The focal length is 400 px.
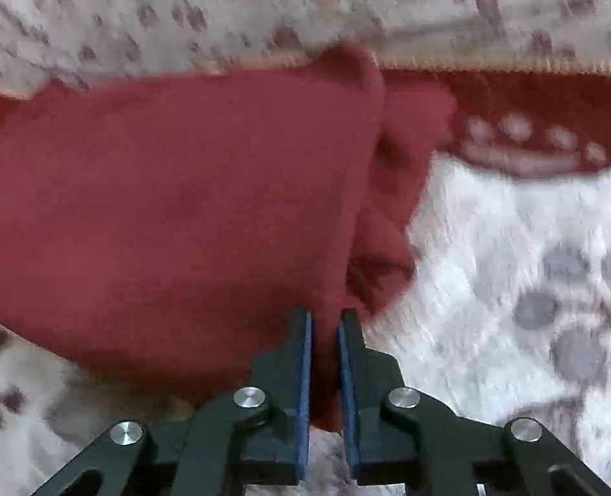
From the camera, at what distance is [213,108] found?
233 millimetres

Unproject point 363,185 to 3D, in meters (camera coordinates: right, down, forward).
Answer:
(0.026, -0.028, 0.174)

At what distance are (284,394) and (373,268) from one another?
3.39 inches

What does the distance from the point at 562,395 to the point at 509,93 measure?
222 mm

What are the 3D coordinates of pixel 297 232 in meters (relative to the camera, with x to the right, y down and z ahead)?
(-0.003, -0.006, 0.161)

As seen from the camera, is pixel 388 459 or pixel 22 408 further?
pixel 22 408

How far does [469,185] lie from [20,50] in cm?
60.9

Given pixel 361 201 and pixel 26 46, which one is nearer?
pixel 361 201

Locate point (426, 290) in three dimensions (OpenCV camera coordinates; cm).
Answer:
(5.4, 2.0, 17.2)

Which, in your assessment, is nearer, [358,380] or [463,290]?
[358,380]

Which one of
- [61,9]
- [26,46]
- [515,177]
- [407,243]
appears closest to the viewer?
[407,243]

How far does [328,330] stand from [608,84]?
0.298m

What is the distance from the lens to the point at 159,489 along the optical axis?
2.59 inches

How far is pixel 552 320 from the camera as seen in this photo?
0.147 metres

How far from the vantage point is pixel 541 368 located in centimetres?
13.5

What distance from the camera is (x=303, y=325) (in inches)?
4.27

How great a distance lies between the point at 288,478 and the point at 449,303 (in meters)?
0.121

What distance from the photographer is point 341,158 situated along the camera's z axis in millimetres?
184

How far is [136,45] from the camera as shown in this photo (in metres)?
0.363

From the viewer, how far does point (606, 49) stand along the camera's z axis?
0.223 m

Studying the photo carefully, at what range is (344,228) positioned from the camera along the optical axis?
158 millimetres

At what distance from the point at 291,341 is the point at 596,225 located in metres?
0.175

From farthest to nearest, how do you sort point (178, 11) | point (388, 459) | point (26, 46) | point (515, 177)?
point (26, 46), point (178, 11), point (515, 177), point (388, 459)
